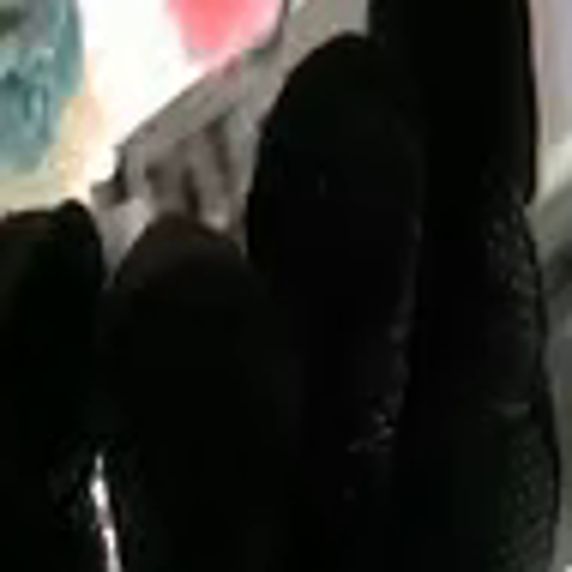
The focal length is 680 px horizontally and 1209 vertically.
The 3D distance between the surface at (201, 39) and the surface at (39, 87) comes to 8 centimetres.
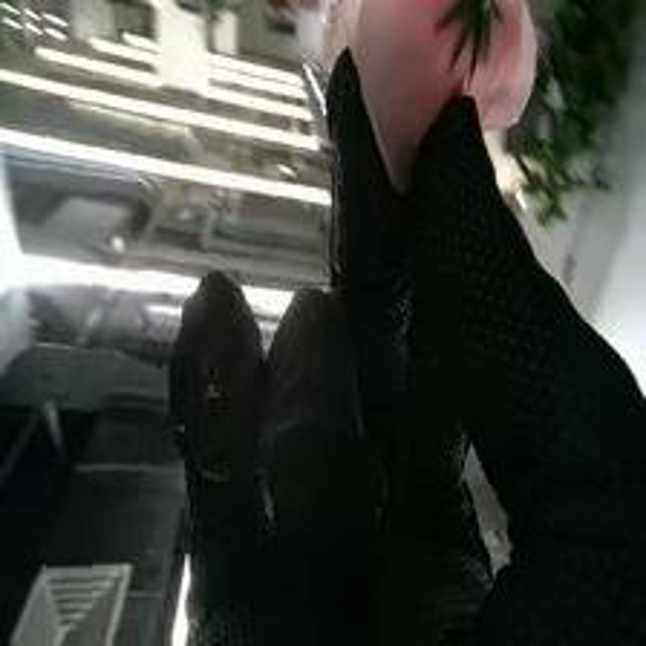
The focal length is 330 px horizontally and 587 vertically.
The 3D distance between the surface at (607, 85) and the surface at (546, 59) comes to 34 centimetres.
